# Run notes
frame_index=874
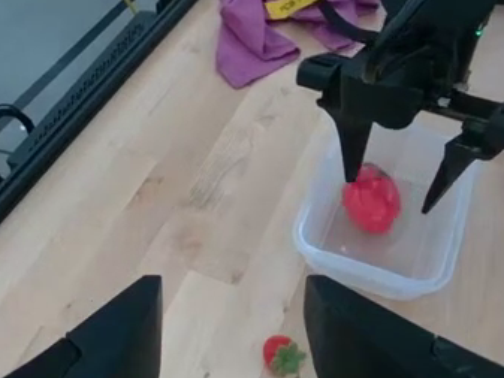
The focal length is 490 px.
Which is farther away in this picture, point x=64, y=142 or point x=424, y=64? point x=64, y=142
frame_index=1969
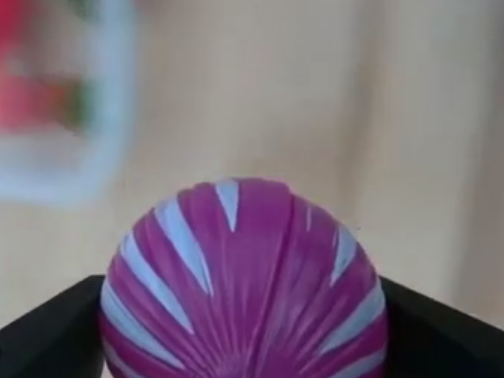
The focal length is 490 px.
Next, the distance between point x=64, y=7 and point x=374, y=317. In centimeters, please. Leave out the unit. 20.5
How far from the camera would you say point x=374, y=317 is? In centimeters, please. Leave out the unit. 8.7
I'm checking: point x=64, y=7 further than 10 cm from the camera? Yes
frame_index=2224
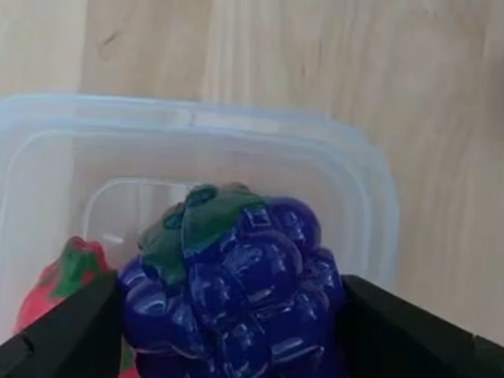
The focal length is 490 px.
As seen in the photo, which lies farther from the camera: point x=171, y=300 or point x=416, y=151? point x=416, y=151
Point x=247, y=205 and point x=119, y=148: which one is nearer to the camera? point x=247, y=205
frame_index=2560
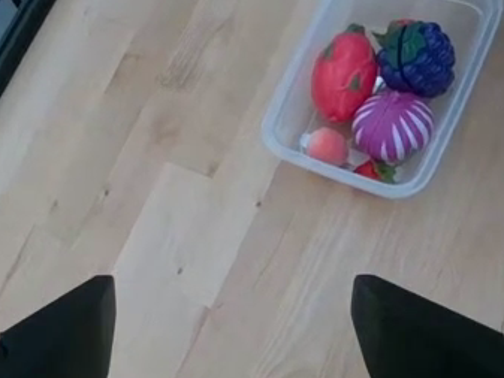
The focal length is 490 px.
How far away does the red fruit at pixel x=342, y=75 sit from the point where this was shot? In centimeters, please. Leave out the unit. 36.7
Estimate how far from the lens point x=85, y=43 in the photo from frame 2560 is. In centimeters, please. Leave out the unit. 47.7
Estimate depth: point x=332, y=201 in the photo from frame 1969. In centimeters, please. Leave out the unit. 21.2
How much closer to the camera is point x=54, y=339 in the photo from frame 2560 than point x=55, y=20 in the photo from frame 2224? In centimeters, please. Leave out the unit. 11.2
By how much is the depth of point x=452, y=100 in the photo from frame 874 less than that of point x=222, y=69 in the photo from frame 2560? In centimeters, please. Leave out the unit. 8.5
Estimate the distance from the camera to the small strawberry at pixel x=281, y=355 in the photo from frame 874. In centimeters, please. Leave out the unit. 36.1
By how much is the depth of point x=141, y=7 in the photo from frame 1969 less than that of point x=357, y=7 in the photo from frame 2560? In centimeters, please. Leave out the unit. 19.1
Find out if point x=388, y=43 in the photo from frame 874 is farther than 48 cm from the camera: No
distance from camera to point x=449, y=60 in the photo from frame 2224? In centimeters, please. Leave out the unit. 17.2
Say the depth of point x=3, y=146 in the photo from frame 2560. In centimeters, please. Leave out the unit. 45.5
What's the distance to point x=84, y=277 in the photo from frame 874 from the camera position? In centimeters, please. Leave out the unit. 42.4
